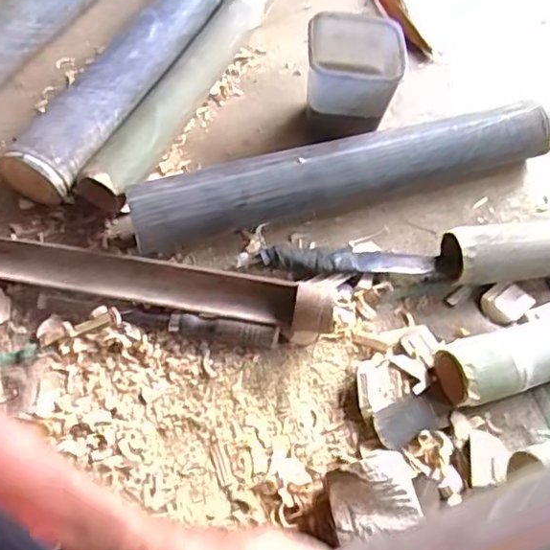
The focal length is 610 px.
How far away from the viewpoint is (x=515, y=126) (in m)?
0.69

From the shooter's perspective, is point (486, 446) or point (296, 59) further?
point (296, 59)

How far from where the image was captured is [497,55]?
84.1 cm

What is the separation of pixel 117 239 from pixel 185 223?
0.309 ft

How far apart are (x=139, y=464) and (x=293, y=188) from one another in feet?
1.02

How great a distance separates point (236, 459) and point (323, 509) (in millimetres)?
87

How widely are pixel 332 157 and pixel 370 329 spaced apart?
0.614 feet

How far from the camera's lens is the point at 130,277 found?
2.048 feet

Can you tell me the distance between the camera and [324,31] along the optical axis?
702mm

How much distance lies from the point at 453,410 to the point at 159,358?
0.29 m

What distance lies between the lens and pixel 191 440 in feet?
1.87

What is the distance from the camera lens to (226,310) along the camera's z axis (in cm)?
61.3

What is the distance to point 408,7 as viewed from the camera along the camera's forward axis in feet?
2.83

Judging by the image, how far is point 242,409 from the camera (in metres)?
0.58

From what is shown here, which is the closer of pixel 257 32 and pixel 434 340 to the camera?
pixel 434 340

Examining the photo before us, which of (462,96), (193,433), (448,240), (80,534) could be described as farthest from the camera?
(462,96)

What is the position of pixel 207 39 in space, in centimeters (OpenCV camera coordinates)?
(-8.7, -30.2, 76.5)

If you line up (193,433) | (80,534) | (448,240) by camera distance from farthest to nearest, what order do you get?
1. (448,240)
2. (193,433)
3. (80,534)

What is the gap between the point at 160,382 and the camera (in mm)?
592

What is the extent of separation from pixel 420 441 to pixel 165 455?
233 mm

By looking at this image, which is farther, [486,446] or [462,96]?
[462,96]

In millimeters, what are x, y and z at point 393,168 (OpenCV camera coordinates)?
(132, -119, 674)

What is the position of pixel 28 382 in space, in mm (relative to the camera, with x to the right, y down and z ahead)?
(-231, 100, 575)
